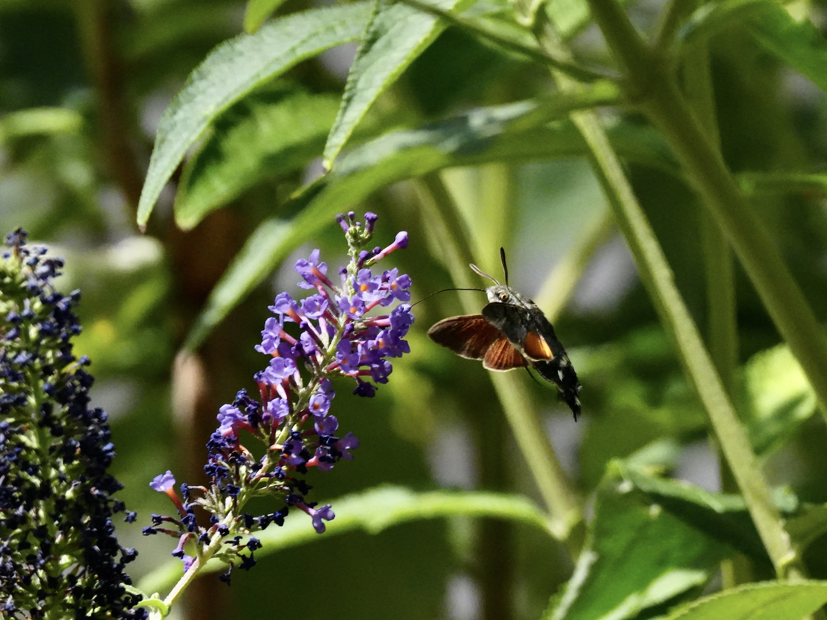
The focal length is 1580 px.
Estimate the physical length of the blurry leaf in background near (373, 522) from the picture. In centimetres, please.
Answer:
roughly 13.5 cm
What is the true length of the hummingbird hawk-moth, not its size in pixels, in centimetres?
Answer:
roughly 4.2 cm
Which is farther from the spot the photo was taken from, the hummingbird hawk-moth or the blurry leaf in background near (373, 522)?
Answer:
the blurry leaf in background
